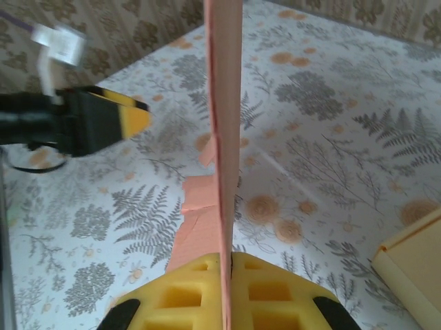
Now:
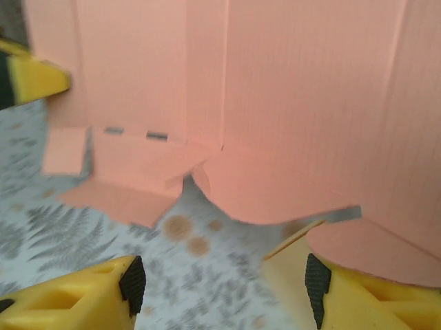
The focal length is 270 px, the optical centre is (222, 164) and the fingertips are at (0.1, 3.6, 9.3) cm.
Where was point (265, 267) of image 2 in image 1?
[378, 261]
